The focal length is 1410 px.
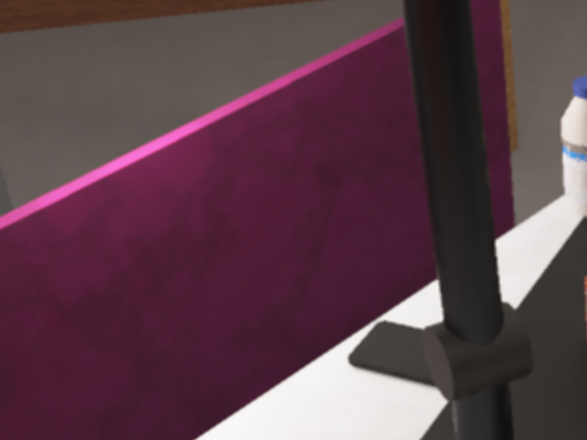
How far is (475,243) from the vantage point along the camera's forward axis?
3.458 feet

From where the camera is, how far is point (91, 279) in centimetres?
157.8

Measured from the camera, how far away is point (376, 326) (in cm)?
143.0

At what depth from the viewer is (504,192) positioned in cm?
203.2

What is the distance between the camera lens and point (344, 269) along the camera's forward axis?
1.851m

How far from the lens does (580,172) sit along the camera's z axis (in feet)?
5.048
